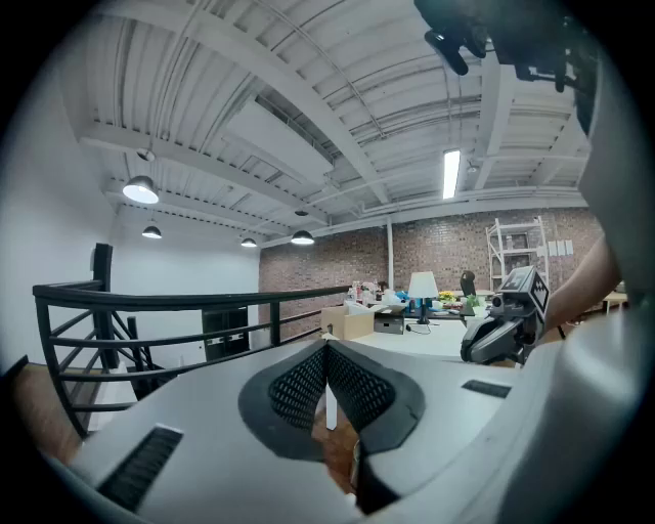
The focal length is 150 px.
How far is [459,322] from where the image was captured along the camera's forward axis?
87.2 cm

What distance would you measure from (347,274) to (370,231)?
129.8 cm

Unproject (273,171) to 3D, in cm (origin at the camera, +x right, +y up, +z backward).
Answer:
(-101.4, 167.8, -262.5)

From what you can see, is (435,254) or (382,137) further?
(435,254)

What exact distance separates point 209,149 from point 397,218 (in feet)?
13.30

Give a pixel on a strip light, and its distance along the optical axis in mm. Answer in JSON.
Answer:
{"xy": [449, 174], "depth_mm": 1647}

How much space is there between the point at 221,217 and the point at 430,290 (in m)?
4.95

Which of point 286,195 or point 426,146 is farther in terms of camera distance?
point 286,195

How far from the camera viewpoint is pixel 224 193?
10.640ft

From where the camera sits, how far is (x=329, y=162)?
6.607 ft

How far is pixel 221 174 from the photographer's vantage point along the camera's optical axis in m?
2.15

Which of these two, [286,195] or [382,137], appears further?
[286,195]

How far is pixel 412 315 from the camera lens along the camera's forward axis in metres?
1.21

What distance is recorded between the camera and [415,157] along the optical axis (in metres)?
2.15

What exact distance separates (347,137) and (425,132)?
118.2cm

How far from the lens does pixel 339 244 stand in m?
4.38

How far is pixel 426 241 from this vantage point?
3.09 m

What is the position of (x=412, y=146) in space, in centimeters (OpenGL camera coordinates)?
(136.1, 179.0, -194.6)
